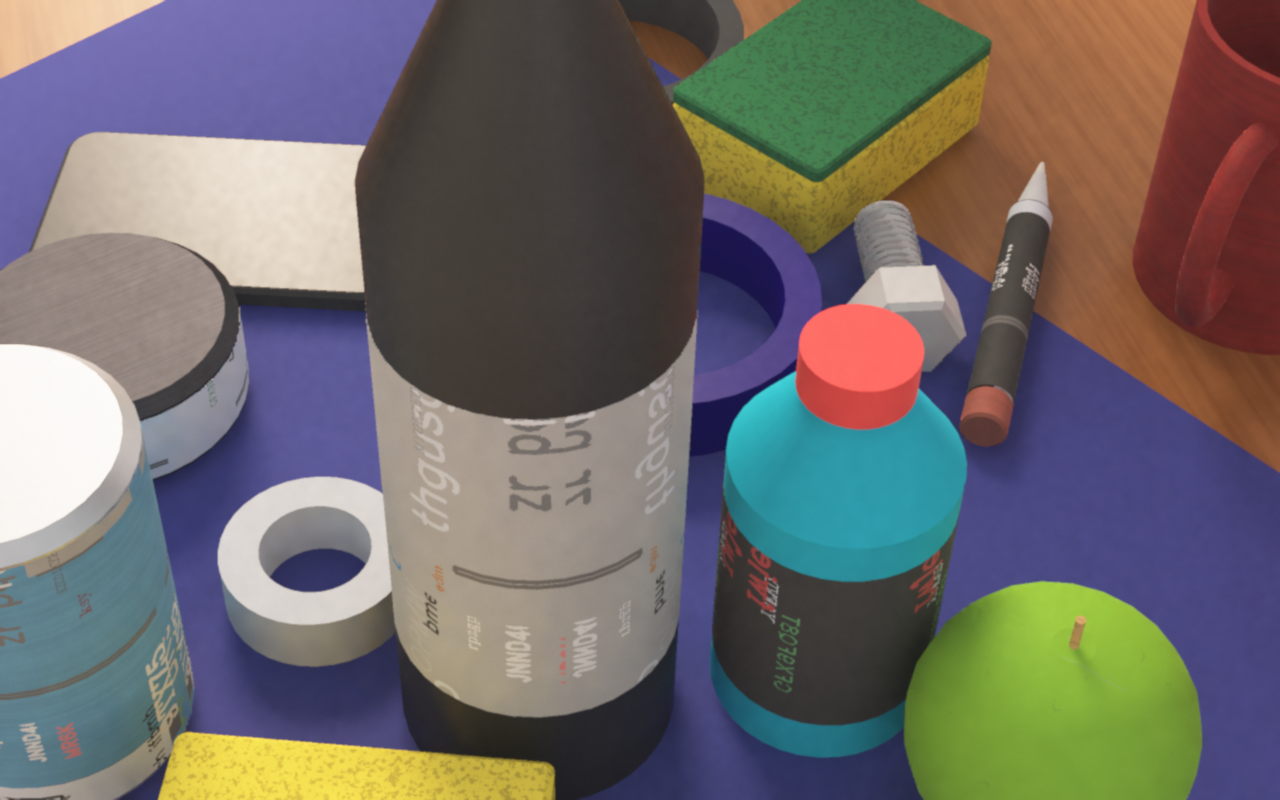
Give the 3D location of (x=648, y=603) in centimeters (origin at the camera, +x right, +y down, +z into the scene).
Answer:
(0.2, 5.1, 53.5)

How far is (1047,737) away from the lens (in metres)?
0.519

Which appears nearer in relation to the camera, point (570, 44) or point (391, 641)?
point (570, 44)

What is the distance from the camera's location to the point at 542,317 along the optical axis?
0.446 metres

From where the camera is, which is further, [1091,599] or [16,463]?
[1091,599]

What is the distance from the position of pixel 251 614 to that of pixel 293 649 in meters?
0.016

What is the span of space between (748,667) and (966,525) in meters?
0.106

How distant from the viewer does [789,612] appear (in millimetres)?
548

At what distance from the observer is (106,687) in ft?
1.766

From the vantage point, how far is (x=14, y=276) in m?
0.662

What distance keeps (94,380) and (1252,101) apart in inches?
13.64

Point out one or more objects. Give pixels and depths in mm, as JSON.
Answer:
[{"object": "can", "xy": [139, 332], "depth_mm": 647}, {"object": "bottle", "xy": [834, 539], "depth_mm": 525}]

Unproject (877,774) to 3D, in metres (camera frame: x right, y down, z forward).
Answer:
(0.065, 0.102, 0.585)

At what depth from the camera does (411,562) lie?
52.4 cm

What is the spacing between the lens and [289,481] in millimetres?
628

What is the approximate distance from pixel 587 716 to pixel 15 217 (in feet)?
1.002

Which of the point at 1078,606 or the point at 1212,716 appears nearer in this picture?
the point at 1078,606

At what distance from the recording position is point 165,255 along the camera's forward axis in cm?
67.0
